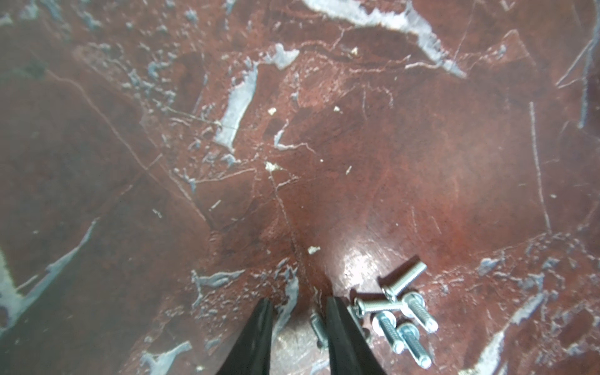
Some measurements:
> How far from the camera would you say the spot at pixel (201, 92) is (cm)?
I'd estimate 8.8 centimetres.
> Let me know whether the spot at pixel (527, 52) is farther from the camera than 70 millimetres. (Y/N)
Y
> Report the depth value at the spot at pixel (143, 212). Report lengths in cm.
The camera is 9.1 centimetres from the spot at pixel (143, 212).
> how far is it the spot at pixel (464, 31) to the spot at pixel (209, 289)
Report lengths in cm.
About 15.7 centimetres apart.
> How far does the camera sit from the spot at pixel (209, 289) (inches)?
Depth: 3.8 inches.
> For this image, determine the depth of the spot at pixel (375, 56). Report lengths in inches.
It's about 3.6 inches away.
